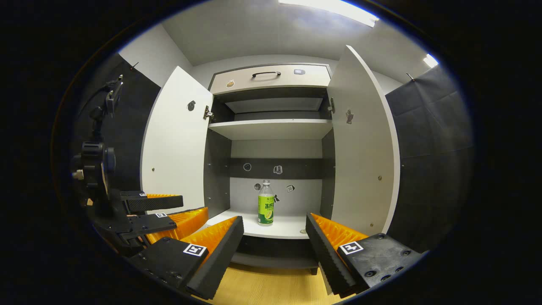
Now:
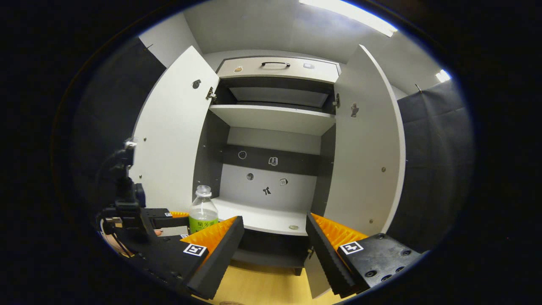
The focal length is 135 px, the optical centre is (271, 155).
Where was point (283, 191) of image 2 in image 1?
[290, 197]
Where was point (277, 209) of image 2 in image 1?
[288, 215]
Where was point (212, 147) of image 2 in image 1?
[217, 163]
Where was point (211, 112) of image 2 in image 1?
[211, 130]
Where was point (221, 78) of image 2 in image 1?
[214, 94]
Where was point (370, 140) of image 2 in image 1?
[367, 148]
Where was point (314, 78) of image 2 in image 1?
[306, 84]
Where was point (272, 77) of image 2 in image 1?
[264, 89]
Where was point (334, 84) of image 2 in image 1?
[327, 88]
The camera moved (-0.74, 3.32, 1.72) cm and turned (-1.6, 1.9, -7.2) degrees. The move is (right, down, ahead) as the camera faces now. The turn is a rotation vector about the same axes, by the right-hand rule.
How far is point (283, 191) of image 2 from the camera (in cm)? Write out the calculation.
In image 1: (290, 197)
Lens distortion: too large to triangulate
Depth by eye ≈ 66.6 cm
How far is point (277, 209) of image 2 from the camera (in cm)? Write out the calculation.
In image 1: (288, 215)
Lens distortion: too large to triangulate
Depth by eye ≈ 63.1 cm
